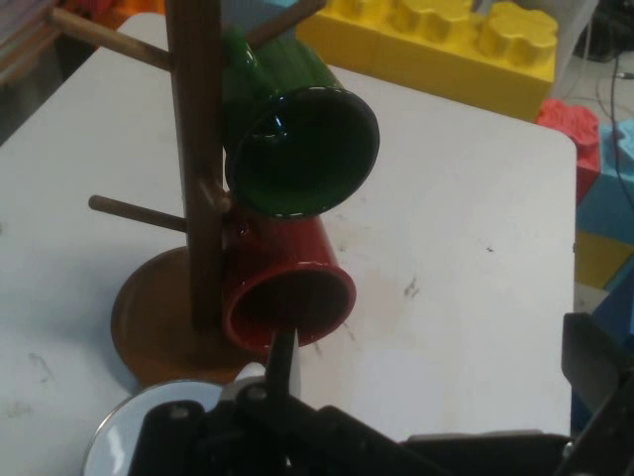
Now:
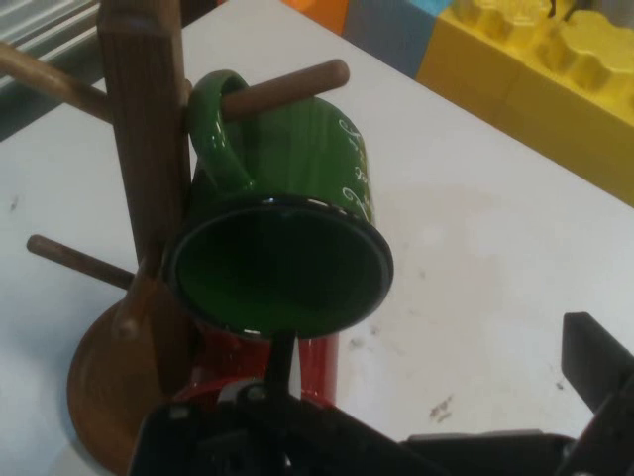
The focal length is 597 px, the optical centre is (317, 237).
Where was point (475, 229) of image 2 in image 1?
[391, 157]
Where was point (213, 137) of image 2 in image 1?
[247, 61]
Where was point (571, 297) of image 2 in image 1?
[476, 189]
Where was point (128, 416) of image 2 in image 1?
[173, 358]
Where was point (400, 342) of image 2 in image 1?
[364, 252]
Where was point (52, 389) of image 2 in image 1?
[96, 360]
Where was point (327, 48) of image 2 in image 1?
hidden
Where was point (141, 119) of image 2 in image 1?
[196, 58]
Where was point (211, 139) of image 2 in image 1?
[246, 63]
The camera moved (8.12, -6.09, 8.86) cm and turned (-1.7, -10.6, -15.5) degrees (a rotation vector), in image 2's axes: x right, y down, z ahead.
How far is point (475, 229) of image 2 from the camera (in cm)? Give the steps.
Same point in image 1: (391, 157)
Lens distortion: small
With the camera's turn undone = (391, 157) rotated by (1.7, 10.6, 15.5) degrees = (529, 174)
Disparity in y = 174 - 229 = -55 px
Pixels from centre = 174 - 237 = -63 px
Depth = (focal length * move down - pixels from centre * move ahead) / disparity = (597 * (-6.09) - (-63) * 8.86) / (-55) = (-3635.73 - (-558.18)) / (-55) = -3077.55 / (-55) = 56.0 cm
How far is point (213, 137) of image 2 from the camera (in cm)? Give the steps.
Same point in image 1: (247, 61)
Lens distortion: small
With the camera's turn undone = (247, 61) rotated by (1.7, 10.6, 15.5) degrees = (409, 44)
Disparity in x = 409 - 213 = 196 px
Pixels from centre = 409 - 317 = 92 px
Depth = (focal length * move right - pixels from centre * move ahead) / disparity = (597 * 8.12 - 92 * 8.86) / 196 = (4847.64 - 815.12) / 196 = 4032.52 / 196 = 20.6 cm
